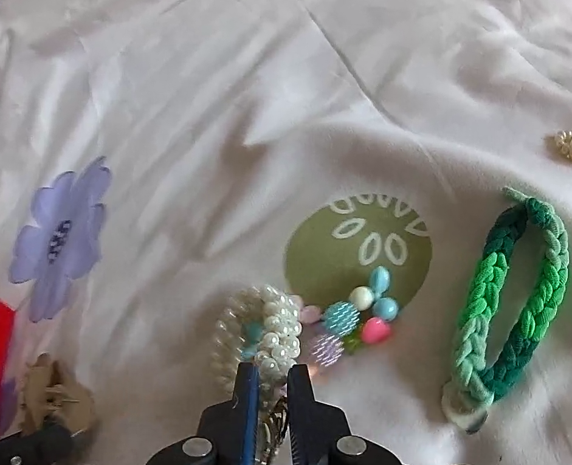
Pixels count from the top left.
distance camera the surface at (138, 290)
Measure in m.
0.227 metres
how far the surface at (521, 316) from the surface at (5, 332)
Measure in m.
0.394 metres
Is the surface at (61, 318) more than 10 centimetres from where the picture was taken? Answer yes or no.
yes
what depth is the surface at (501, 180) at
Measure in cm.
14.1 centimetres
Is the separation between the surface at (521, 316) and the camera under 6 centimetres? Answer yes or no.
no
